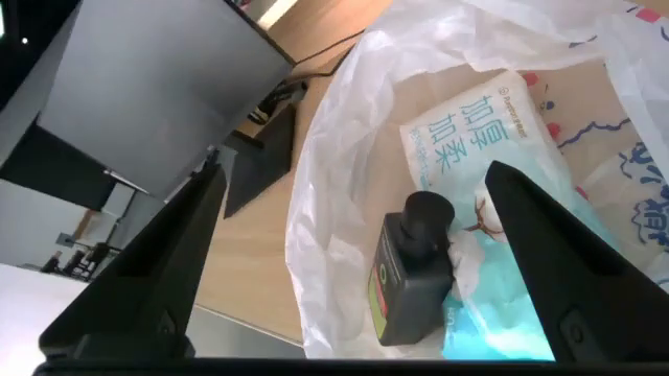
### Which has the lower depth value, pixel (560, 283) or pixel (507, 119)?
pixel (560, 283)

### How much distance separates the camera from pixel (394, 333) in centimeters?
23.5

### How far back from the lens is pixel (447, 29) in centimeters?
25.5

### i need the depth for pixel (427, 115)
[centimeters]
28.8

### Along the viewing direction, how far away is pixel (221, 273) in centimeters?
68.7

